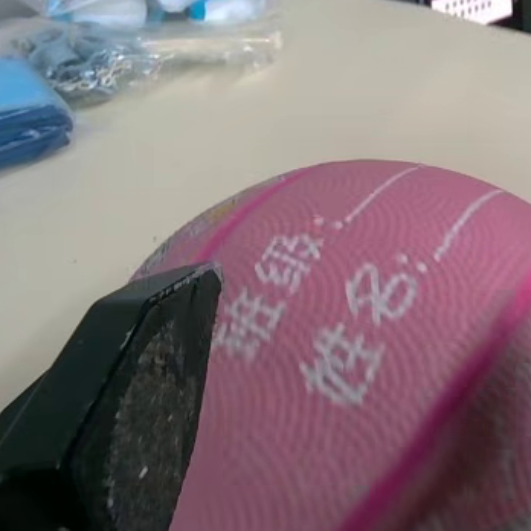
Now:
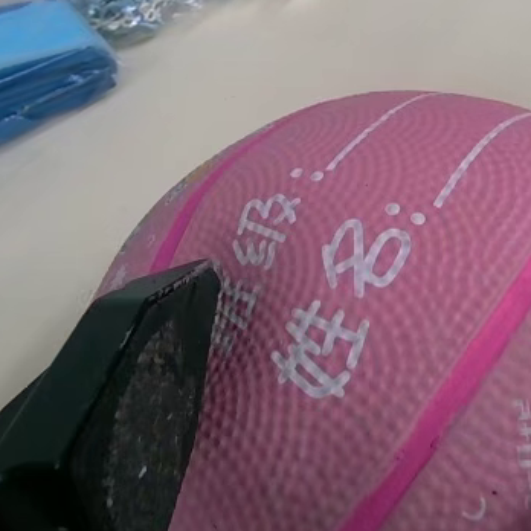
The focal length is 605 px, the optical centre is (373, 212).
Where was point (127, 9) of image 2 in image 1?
[85, 74]
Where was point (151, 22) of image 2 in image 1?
[108, 87]
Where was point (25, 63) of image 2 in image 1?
out of view
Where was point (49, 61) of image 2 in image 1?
[7, 115]
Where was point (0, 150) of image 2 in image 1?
out of view
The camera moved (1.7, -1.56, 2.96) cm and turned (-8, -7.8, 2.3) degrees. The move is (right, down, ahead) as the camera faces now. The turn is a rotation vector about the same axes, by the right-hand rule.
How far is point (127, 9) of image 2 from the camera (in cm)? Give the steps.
Same point in image 1: (85, 74)
Lens distortion: small
Corrected for the turn = (85, 74) rotated by (8, 7.8, -2.3) degrees = (164, 2)
Parallax in x = 164 - 127 = 37 px
Pixels from centre = 164 - 373 = -209 px
Depth = (focal length * move right - pixels from centre * move ahead) / parallax = (605 * 1.7 - (-209) * 2.96) / 37 = (1028.5 - (-618.64)) / 37 = 1647.14 / 37 = 44.5 cm
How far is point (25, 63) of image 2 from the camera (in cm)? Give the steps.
Same point in image 1: out of view, so can't triangulate
Depth: about 37.6 cm
